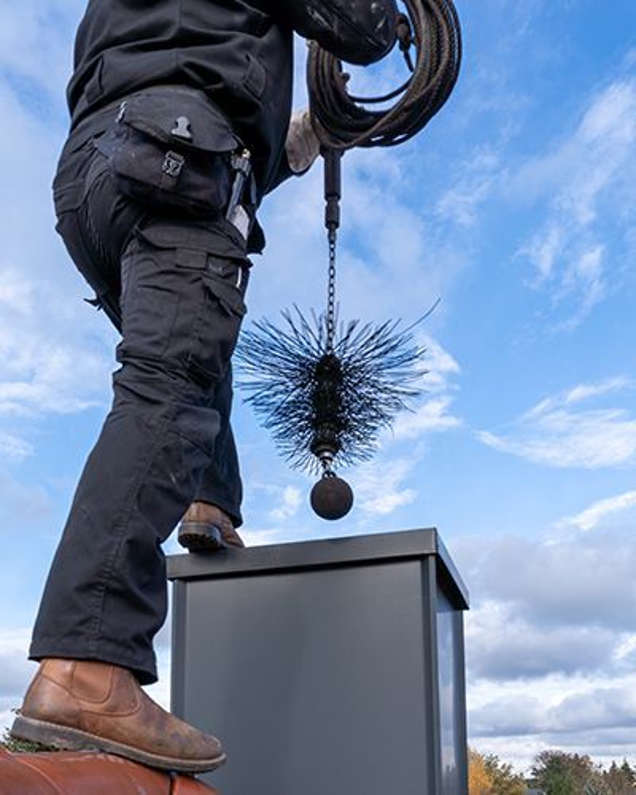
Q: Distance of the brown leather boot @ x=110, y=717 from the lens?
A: The camera is 233cm from the brown leather boot @ x=110, y=717.
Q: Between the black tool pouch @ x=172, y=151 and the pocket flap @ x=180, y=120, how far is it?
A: My estimate is 5cm.
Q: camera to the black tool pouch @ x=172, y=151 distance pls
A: The camera is 254cm from the black tool pouch @ x=172, y=151.
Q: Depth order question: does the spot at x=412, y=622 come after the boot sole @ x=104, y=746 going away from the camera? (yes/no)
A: Yes
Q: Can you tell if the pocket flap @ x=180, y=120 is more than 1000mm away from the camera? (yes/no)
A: Yes
